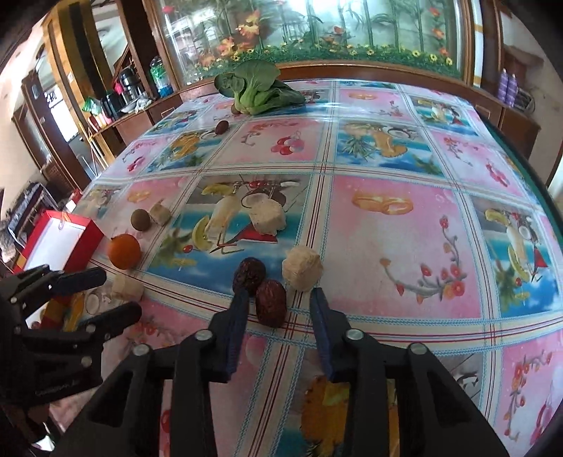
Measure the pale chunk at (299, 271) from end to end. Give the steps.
Physical size ≈ 2.7 cm
Opposite edges: (292, 290), (310, 248)
Size in pixels = √((310 - 292)² + (290 - 248)²) = 46 px
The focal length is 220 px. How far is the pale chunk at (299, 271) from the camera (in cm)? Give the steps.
Distance = focal length · physical size / size in pixels = 220 · 2.7 / 46 = 12.9 cm
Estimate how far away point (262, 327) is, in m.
0.123
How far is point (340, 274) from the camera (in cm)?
13.6
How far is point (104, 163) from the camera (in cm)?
152.0
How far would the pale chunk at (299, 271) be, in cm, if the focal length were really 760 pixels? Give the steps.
Distance = focal length · physical size / size in pixels = 760 · 2.7 / 46 = 44.6 cm
